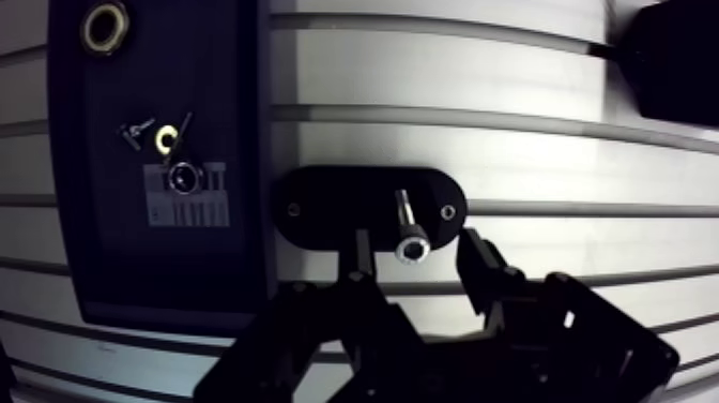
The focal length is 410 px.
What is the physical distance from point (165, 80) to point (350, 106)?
0.339 ft

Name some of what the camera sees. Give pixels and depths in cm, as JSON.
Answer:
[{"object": "silvery socket-head bolt", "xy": [409, 229], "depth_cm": 17.9}, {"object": "slotted table", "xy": [449, 85], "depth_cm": 21.0}, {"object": "dark block", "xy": [95, 257], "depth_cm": 22.2}, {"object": "black oval holder", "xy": [320, 209], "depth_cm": 21.5}]

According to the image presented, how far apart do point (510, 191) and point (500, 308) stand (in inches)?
5.09

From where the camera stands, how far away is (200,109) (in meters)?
0.207

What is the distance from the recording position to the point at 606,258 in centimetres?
23.5

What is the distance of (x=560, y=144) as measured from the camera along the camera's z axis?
0.712 ft

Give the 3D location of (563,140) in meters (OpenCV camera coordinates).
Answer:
(0.130, -0.038, 0.217)

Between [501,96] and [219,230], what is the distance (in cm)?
17.4

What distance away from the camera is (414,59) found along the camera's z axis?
0.207 meters

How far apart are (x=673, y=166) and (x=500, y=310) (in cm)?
22.3

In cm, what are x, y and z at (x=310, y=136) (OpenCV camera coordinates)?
(-1.8, -3.7, 21.7)

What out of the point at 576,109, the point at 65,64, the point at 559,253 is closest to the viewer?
the point at 65,64

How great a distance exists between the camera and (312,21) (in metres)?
0.207

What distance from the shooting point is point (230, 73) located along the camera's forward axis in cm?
20.3

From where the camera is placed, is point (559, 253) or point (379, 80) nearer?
point (379, 80)

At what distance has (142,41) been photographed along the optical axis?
196mm

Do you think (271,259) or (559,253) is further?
(559,253)

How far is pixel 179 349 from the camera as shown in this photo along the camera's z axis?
0.824 ft
